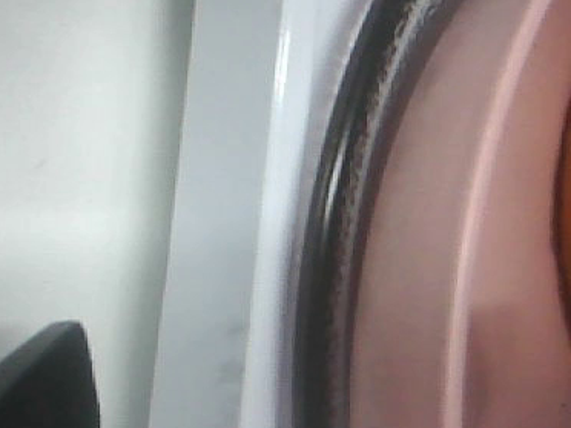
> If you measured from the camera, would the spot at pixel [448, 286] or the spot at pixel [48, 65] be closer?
the spot at pixel [448, 286]
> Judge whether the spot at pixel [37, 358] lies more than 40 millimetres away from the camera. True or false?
true
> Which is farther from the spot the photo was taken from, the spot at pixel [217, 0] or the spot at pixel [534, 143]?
the spot at pixel [534, 143]
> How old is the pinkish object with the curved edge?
The photo doesn't show how old it is, so I can't tell.
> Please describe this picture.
It is a blurry close-up of a pinkish, curved object with a dark, shiny rim next to pale grey and white surfaces, with a dark tip at the lower left.
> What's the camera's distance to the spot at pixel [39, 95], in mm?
136 millimetres
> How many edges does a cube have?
Twelve edges
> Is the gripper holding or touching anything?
No, the dark tip at the lower left doesn't appear to be holding or touching anything.
